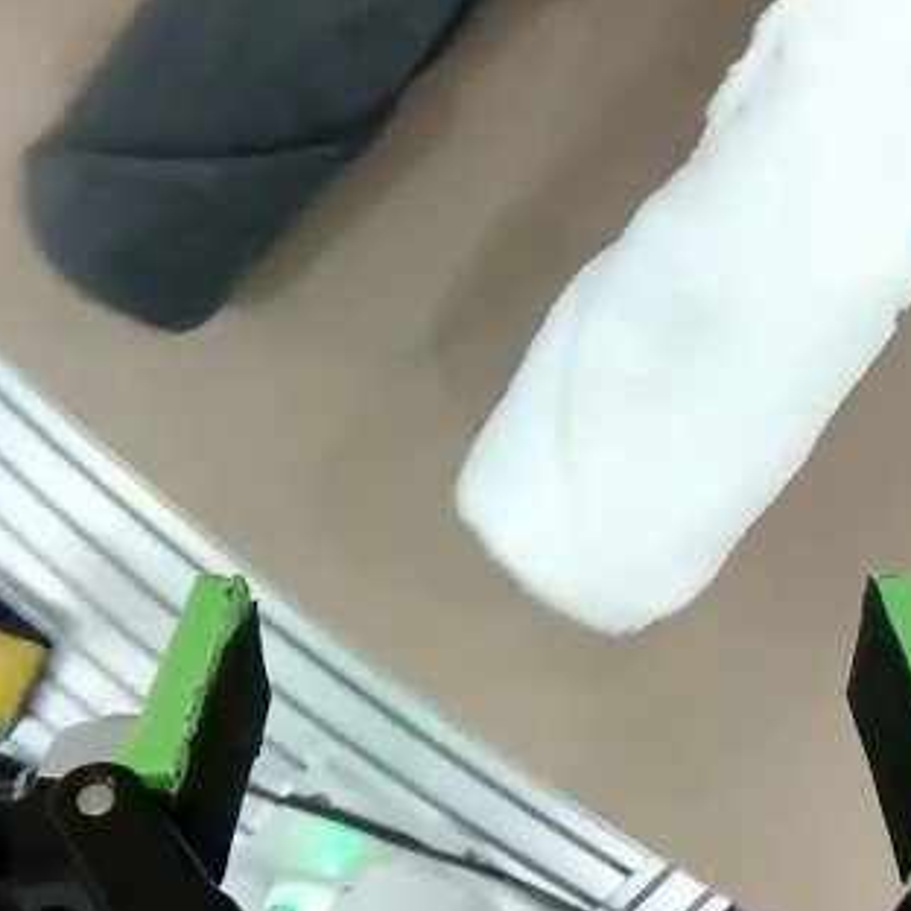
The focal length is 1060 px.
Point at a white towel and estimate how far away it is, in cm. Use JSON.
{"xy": [705, 348], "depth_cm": 28.2}
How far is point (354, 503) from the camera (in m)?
0.359
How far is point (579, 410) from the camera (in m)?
0.287
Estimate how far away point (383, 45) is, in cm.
28.7
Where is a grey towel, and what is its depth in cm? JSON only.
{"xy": [264, 65], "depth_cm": 27.7}
